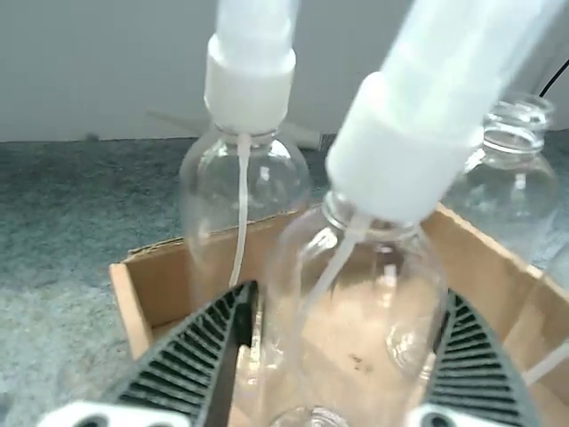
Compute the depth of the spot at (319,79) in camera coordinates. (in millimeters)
approx. 348 millimeters

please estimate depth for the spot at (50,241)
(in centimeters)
approx. 21.9 centimeters

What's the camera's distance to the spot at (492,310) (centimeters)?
approx. 17.3 centimeters

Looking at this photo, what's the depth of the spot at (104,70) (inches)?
approx. 12.0 inches

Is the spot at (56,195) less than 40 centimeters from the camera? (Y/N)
Y

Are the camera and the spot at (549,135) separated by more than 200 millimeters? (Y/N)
Y

